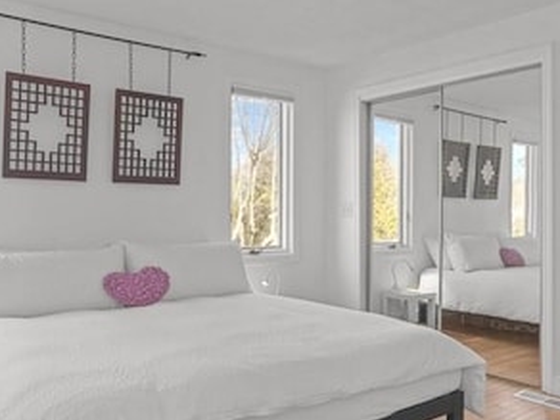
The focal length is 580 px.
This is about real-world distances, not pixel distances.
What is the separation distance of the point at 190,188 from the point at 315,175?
1.32m

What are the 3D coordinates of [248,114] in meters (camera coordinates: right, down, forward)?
(-0.27, -0.82, 4.96)

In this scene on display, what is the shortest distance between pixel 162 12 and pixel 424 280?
2.79 m

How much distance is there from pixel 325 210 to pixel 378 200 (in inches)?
24.2

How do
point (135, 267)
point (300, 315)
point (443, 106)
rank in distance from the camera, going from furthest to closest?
point (443, 106) > point (135, 267) > point (300, 315)

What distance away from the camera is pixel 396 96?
4.78m

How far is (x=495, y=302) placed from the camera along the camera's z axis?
4083mm

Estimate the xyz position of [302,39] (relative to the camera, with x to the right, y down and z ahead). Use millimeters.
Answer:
(172, -1309, 4441)

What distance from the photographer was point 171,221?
171 inches

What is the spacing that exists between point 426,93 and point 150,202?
2291 millimetres

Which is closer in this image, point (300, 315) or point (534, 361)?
point (300, 315)

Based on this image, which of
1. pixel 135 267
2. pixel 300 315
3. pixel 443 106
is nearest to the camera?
pixel 300 315

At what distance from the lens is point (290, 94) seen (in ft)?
16.8

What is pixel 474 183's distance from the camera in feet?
13.8

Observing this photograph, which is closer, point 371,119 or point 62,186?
point 62,186

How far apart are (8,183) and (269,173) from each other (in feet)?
7.13

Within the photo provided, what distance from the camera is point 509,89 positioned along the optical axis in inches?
157

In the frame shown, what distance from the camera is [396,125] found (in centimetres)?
483

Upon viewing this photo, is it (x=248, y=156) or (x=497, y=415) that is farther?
(x=248, y=156)

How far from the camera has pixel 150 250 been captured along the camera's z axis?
372cm

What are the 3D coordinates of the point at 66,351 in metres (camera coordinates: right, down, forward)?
(-0.82, 0.55, 2.22)

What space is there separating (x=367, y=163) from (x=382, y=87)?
661 millimetres

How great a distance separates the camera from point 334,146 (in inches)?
208
